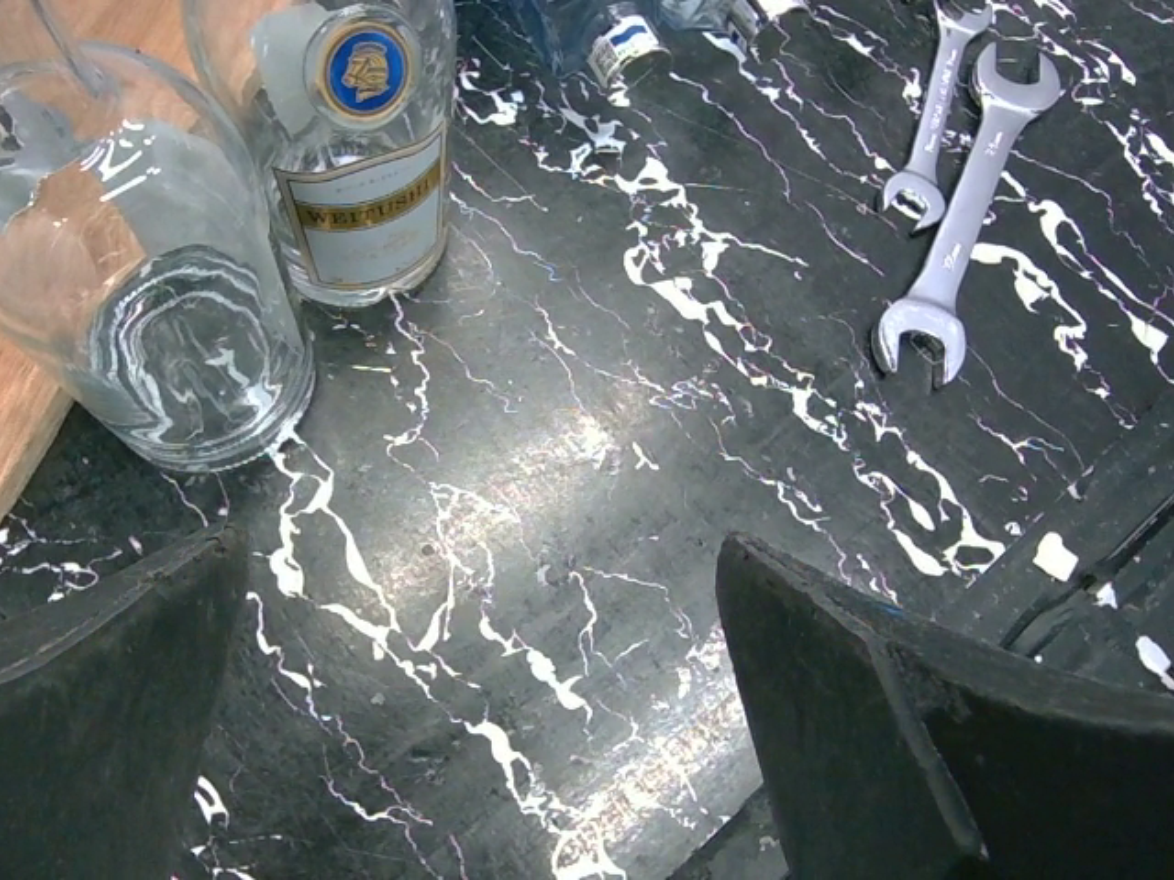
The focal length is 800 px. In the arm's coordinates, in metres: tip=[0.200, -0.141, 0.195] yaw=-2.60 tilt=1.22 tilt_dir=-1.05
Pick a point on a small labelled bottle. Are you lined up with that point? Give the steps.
Small labelled bottle: at (331, 72)
Spot straight below the gripper: (450, 641)
Error right in the picture ≈ -0.043 m
Error up in the picture ≈ 0.150 m
Picture right, in the arm's axes = (cos(yaw), sin(yaw)) = (cos(-2.60), sin(-2.60)) = (-0.857, -0.516)
Picture up, in the arm's axes = (-sin(yaw), cos(yaw)) = (0.516, -0.857)
Move = error right × picture right + error up × picture up = -0.043 × (-0.857, -0.516) + 0.150 × (0.516, -0.857) = (0.114, -0.106) m
Target = tip + move = (0.200, -0.141) + (0.114, -0.106) = (0.314, -0.247) m
Distance to move = √(0.114² + (-0.106)²) = 0.156 m
Lined up (within 0.02 m)? 0.156 ≥ 0.02, so no
